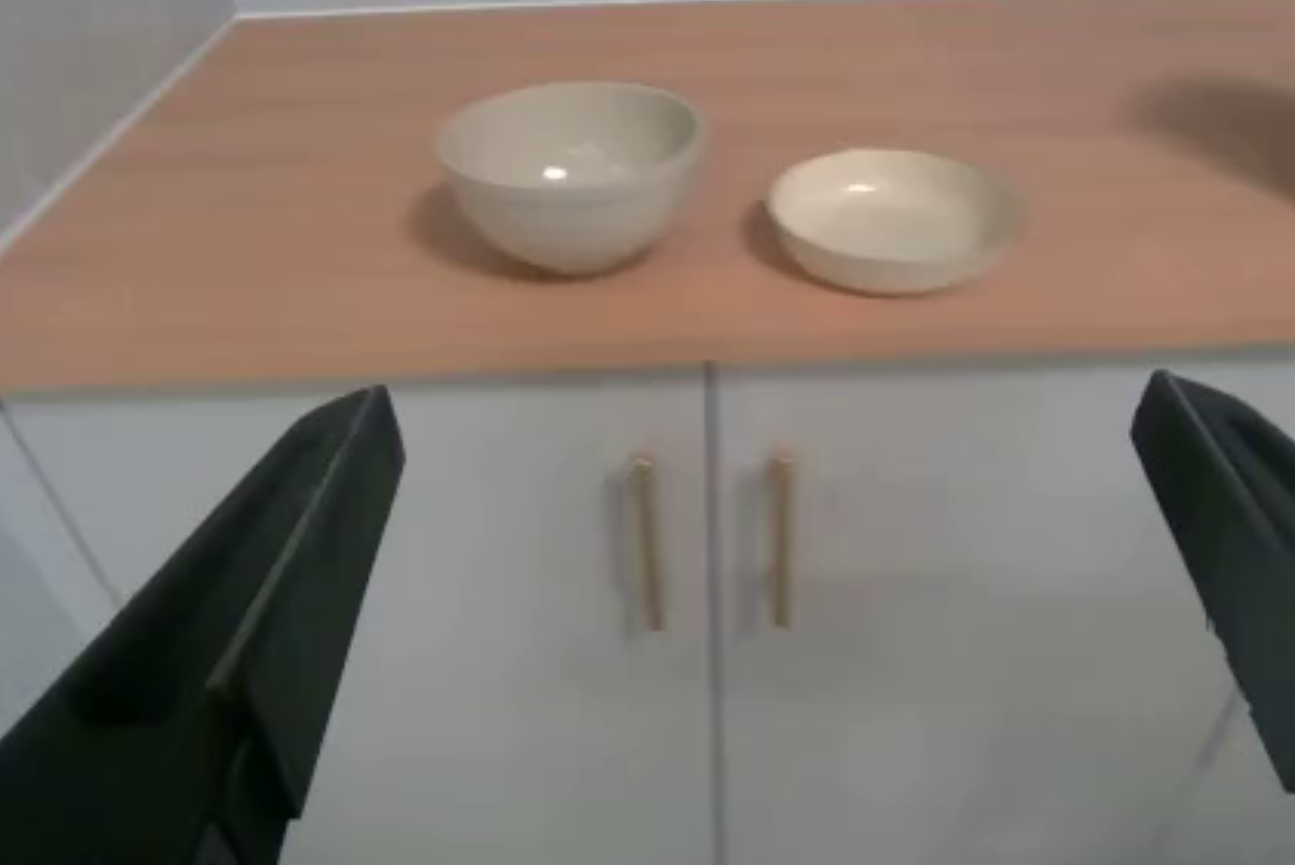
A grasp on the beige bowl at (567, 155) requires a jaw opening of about 11.8cm.
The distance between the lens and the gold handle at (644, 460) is 55.2cm.
